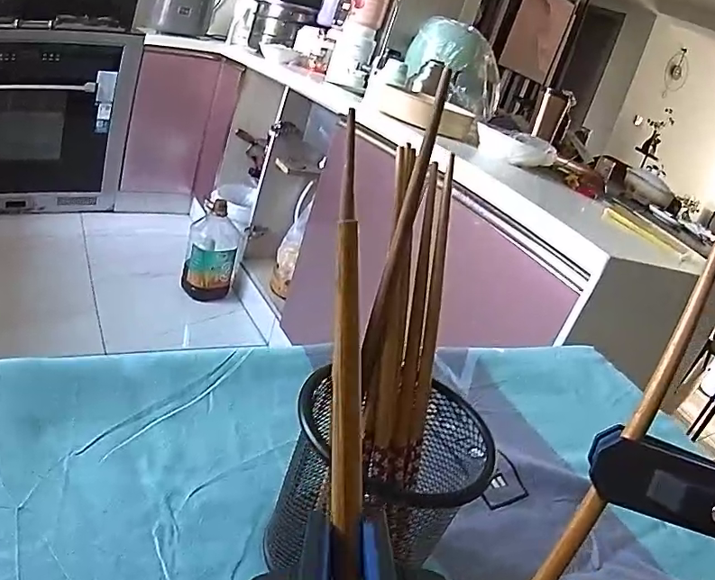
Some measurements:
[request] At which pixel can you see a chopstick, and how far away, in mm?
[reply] <348, 382>, 123 mm
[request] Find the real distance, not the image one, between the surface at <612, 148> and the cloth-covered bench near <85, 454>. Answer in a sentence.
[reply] They're about 4809 mm apart.
